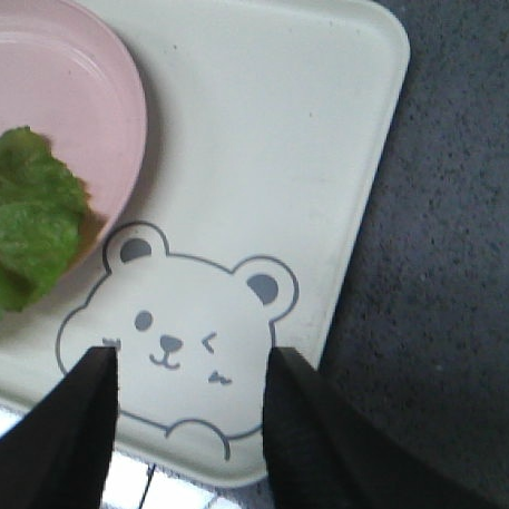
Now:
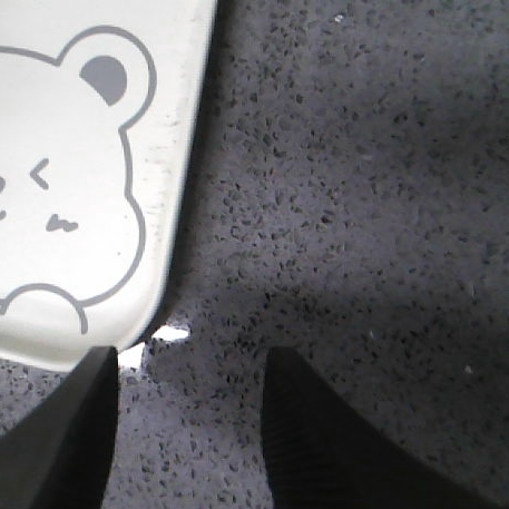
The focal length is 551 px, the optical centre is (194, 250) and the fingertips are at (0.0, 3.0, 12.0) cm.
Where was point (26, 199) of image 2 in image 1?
[196, 358]
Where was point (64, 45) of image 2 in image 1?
[237, 262]
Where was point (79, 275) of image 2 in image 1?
[228, 417]
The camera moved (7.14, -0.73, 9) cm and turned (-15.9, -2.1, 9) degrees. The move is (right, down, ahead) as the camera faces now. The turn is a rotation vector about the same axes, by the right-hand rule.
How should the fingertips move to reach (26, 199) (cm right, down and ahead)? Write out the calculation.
Match in image 1: (196, 358)
Lens distortion: small
Without the rotation = (196, 358) rotated by (15.9, 2.1, -9) degrees = (221, 201)
Parallax in x = 221 − 26 = 195 px
Pixels from centre = 221 − 194 = 27 px
Depth = (focal length × move right − pixels from centre × move ahead) / parallax = (551 × 7.14 − 27 × 9) / 195 = (3934.14 − 243) / 195 = 3691.14 / 195 = 18.9 cm
Right of the camera = (x − centre x) × depth / focal length = (26 − 194) × 18.9 / 551 = -5.8 cm
Down from the camera = (y − centre y) × depth / focal length = (199 − 250) × 18.9 / 551 = -1.7 cm
Offset = (right, down, depth) − fingertips = (-5.8, -1.7, 18.9) − (0.0, 3.0, 12.0) = (-5.8, -4.7, 6.9) cm
Is that point where the fingertips would close? no
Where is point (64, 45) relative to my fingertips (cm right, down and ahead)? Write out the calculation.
Match in image 1: (237, 262)
Lens distortion: small
Without the rotation = (237, 262) rotated by (15.9, 2.1, -9) degrees = (248, 97)
Parallax in x = 248 − 64 = 184 px
Pixels from centre = 248 − 194 = 54 px
Depth = (focal length × move right − pixels from centre × move ahead) / parallax = (551 × 7.14 − 54 × 9) / 184 = (3934.14 − 486) / 184 = 3448.14 / 184 = 18.7 cm
Right of the camera = (x − centre x) × depth / focal length = (64 − 194) × 18.7 / 551 = -4.4 cm
Down from the camera = (y − centre y) × depth / focal length = (45 − 250) × 18.7 / 551 = -7.0 cm
Offset = (right, down, depth) − fingertips = (-4.4, -7.0, 18.7) − (0.0, 3.0, 12.0) = (-4.4, -10.0, 6.7) cm
Is that point where the fingertips would close? no
